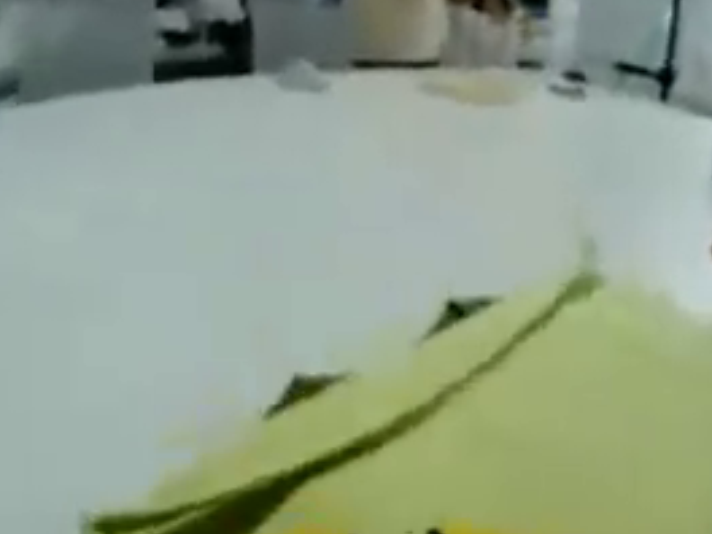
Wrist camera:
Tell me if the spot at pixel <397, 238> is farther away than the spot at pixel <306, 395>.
Yes

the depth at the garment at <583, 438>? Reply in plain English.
Roughly 24.1 cm.

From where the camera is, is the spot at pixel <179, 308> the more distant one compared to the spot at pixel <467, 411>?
Yes

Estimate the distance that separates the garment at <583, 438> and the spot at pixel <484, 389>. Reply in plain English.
Straight line: 5.6 cm.

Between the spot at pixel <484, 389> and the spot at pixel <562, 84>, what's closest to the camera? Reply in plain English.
The spot at pixel <484, 389> is closest.

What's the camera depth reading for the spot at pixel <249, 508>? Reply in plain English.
Somewhere near 19.2 cm.

